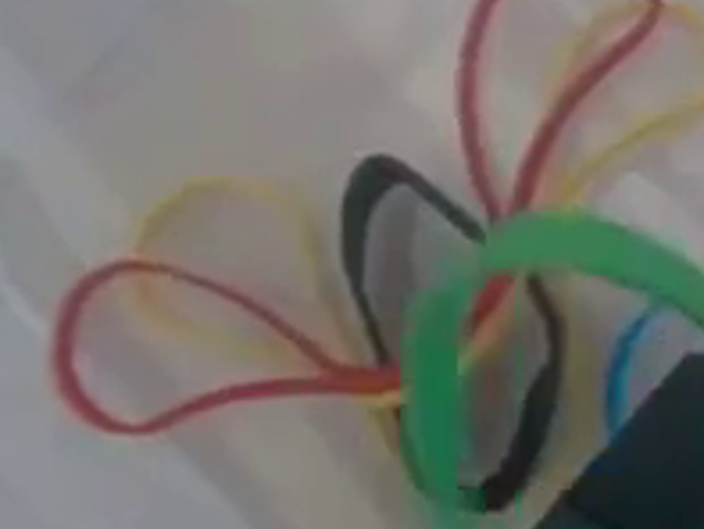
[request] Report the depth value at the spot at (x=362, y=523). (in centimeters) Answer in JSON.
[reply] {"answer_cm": 19.5}
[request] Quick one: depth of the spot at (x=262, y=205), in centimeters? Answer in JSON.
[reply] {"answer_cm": 20.4}
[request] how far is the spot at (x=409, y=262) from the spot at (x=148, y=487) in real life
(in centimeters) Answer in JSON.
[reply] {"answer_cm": 5.7}
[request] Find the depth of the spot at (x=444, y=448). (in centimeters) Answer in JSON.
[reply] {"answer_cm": 18.9}
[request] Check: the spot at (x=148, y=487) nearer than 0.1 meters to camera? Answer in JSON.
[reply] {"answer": false}
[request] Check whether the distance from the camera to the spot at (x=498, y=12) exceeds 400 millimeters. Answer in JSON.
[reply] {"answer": false}
